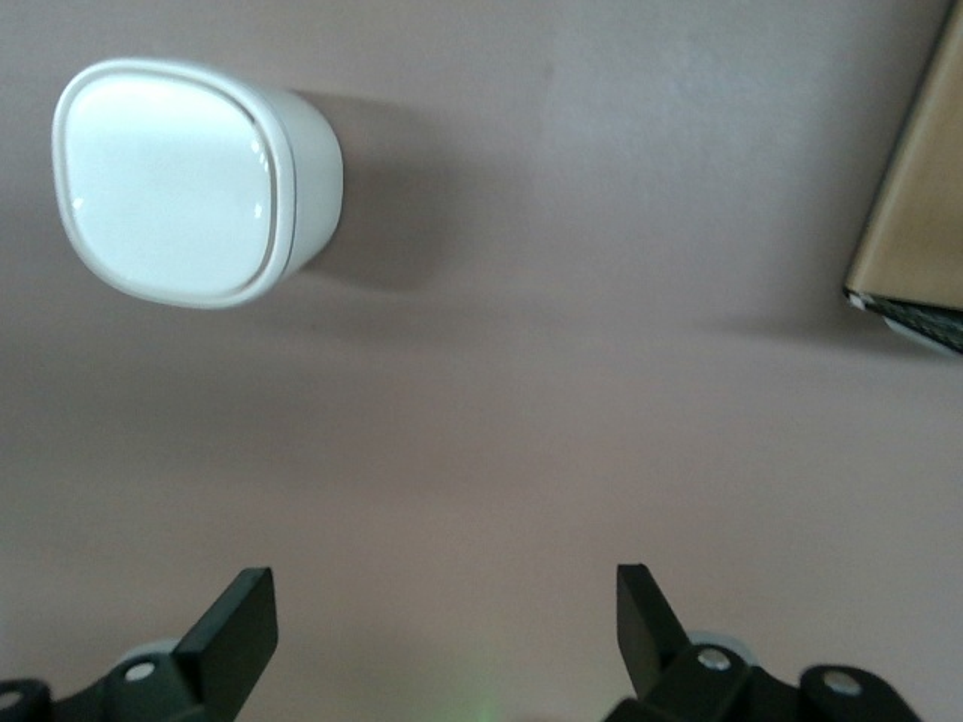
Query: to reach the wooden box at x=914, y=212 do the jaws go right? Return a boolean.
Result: true
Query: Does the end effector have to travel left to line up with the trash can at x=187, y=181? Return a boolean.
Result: true
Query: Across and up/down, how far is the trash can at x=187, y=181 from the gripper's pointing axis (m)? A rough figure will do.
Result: It's 0.16 m left and 0.13 m up in the gripper's frame.
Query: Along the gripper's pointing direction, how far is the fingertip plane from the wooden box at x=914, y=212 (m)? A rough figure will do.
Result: About 0.27 m, forward only.
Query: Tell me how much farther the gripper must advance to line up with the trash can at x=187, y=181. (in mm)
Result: The trash can at x=187, y=181: 176 mm.
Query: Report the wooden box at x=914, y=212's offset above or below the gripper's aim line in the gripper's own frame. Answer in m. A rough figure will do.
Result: Shift 0.13 m up.
